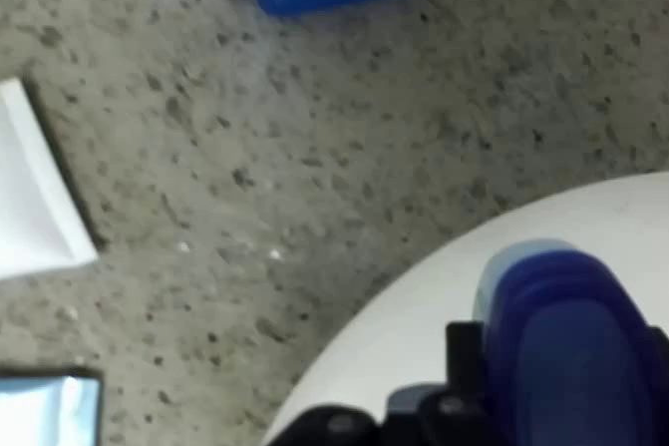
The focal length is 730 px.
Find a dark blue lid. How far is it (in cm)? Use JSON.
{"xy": [578, 396], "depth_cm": 13.7}
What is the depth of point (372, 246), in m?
0.198
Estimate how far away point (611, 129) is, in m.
0.199
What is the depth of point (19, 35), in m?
0.179
